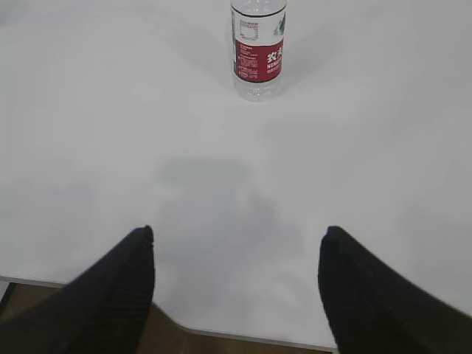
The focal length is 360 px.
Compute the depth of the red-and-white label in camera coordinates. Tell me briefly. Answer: 40.9 cm, roughly.
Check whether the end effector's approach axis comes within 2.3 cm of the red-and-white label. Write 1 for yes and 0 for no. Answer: 0
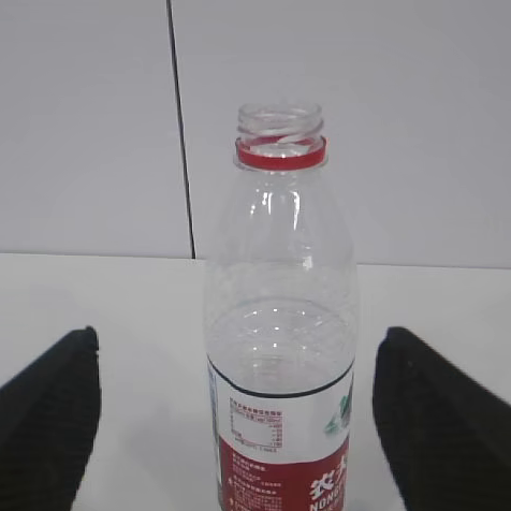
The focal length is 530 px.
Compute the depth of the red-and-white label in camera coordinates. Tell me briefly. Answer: 20.8 cm, roughly.
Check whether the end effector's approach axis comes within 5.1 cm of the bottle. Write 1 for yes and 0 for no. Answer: 1
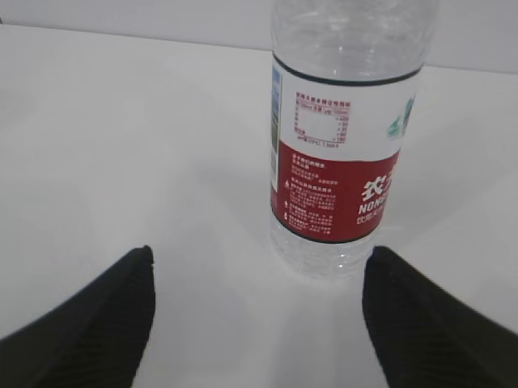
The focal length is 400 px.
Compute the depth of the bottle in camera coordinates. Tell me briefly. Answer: 14.3 cm, roughly.
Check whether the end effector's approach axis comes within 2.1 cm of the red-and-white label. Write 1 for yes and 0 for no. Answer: 0
